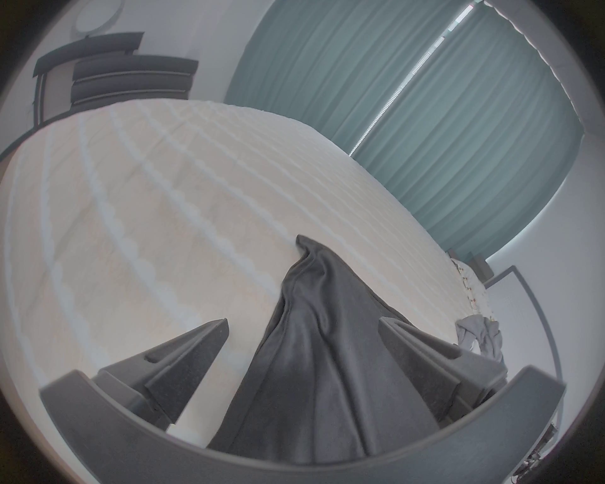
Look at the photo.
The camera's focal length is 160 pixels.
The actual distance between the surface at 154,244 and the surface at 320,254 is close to 19 centimeters.
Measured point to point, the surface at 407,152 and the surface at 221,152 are 139 centimeters apart.
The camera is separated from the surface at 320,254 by 22 centimeters.
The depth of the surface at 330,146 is 87 centimeters.
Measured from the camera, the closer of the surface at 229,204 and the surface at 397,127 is the surface at 229,204.
